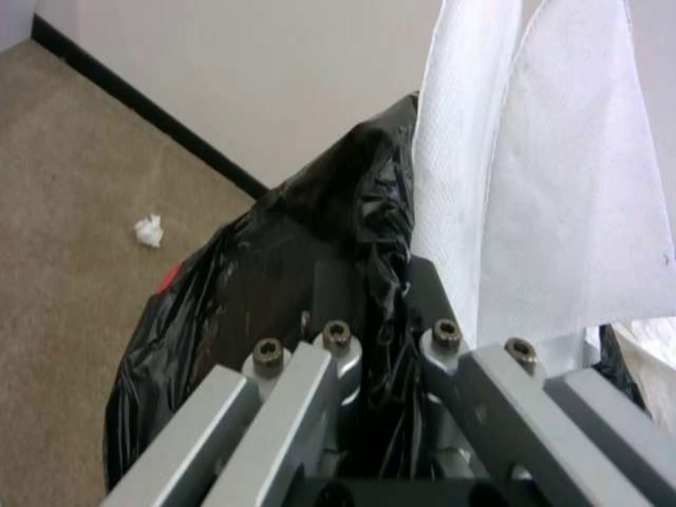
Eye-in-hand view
[request] Give the 3D distance separating the point at <268, 144> and the point at <47, 324>.
[reply] 26.9 in
[request] What is the distance between the camera and the point at <585, 263>?
[reply] 6.6 in
[request] What is the depth value of the point at <410, 136>?
[reply] 4.8 in
